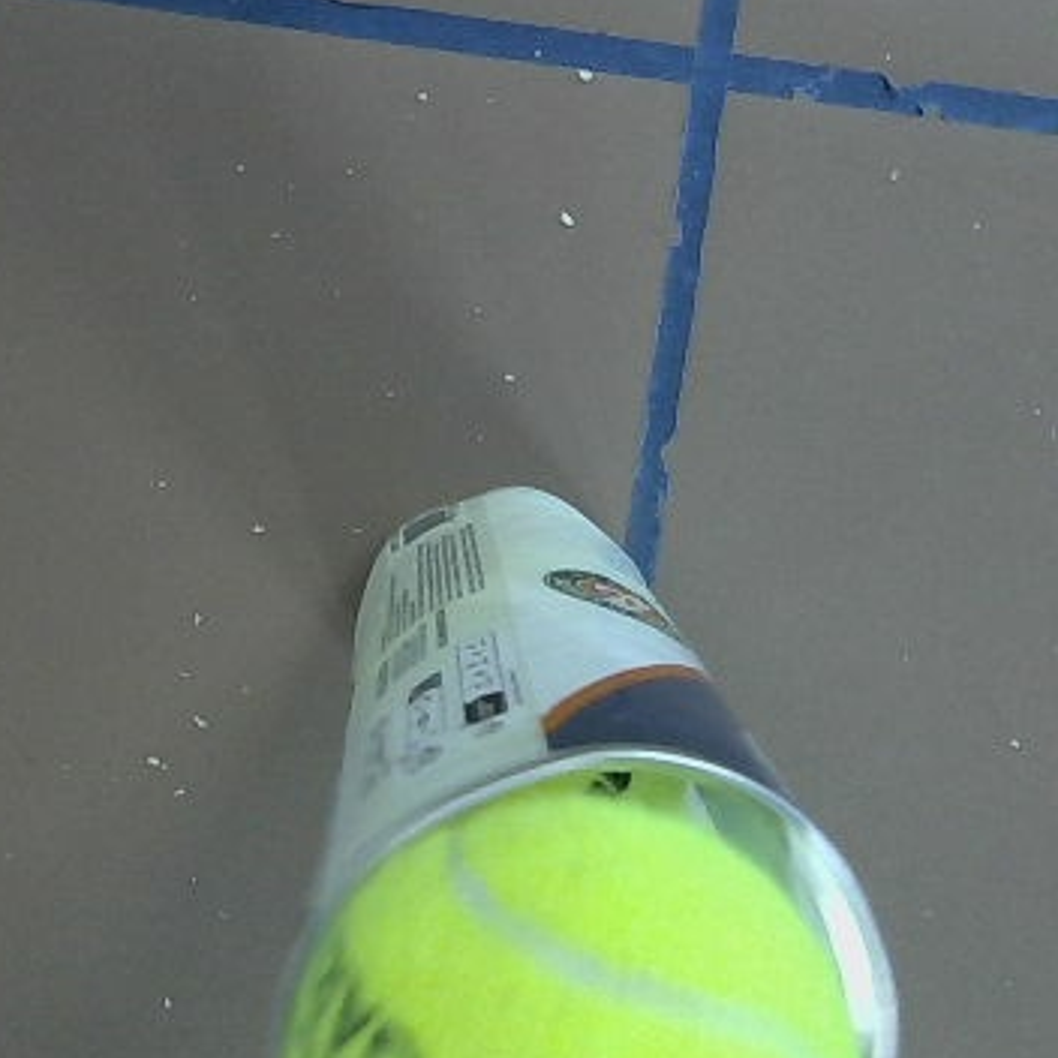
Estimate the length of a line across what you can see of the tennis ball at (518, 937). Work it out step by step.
True span ≈ 6.1 cm
Opposite edges: (326, 937), (816, 937)
Apparent span = 816 − 326 = 490 px
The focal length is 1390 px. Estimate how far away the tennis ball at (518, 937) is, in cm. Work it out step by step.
Distance from the camera = focal length × true span ÷ apparent span = 1390 × 6.1 ÷ 490 = 17.3 cm
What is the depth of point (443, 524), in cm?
33.0
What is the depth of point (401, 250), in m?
0.369
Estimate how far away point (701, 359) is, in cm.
37.8
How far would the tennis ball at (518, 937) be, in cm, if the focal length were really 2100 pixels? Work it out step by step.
Distance from the camera = focal length × true span ÷ apparent span = 2100 × 6.1 ÷ 490 = 26.1 cm
